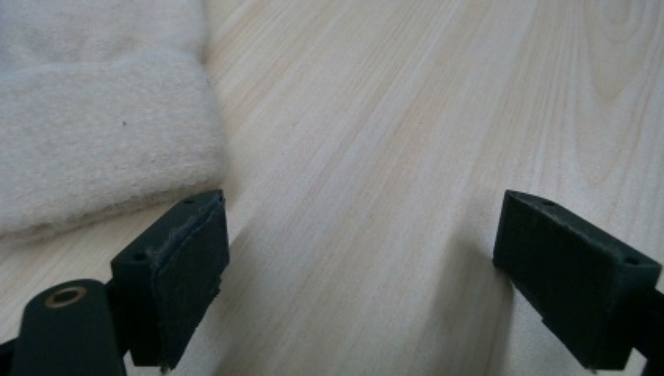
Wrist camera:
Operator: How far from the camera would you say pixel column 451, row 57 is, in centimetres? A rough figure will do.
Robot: Around 14cm.
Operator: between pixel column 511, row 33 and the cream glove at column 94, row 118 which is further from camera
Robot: The farther one is pixel column 511, row 33.
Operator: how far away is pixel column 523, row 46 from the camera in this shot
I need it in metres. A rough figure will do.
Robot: 0.15m.
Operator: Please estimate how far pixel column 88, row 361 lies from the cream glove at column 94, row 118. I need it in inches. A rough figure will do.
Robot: Around 4in, point to point.
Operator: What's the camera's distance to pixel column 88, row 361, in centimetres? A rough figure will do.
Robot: About 5cm.
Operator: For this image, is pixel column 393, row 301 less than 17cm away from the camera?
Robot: Yep.
